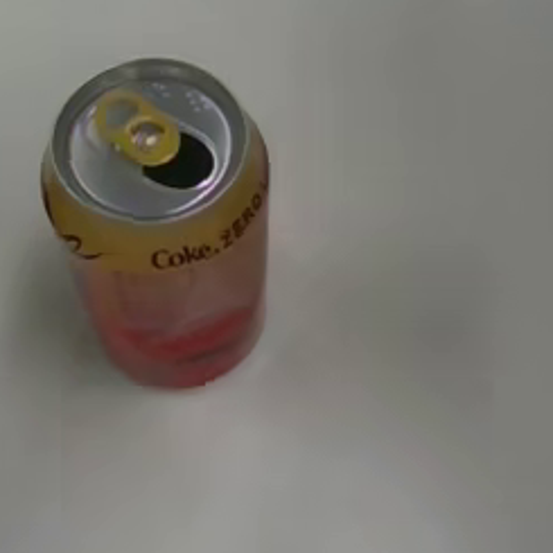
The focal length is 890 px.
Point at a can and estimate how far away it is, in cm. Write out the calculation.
Position in the image: (159, 253)
Endpoints: (50, 224), (267, 224)
Size in the image = 267 - 50 = 217 px
True size: about 6.3 cm
Distance from the camera = focal length * true size / size in the image = 890 * 6.3 / 217 = 25.8 cm
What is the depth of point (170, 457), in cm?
32.3
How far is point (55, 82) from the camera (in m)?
0.403
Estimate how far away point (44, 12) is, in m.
0.423
